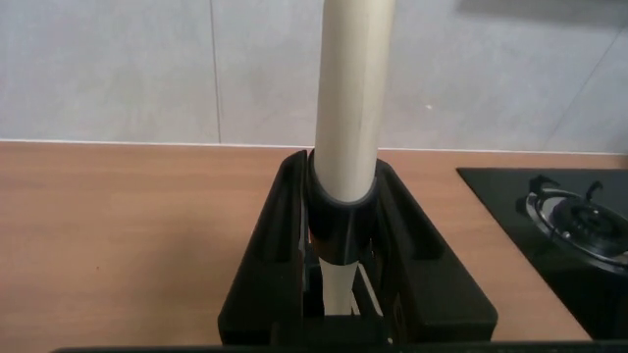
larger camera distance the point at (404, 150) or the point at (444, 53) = The point at (404, 150)
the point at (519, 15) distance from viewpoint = 60.6cm
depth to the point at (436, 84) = 67.8cm
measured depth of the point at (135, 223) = 46.5cm
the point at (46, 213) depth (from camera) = 44.9cm
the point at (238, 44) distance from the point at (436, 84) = 41.2cm
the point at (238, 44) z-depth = 55.8cm
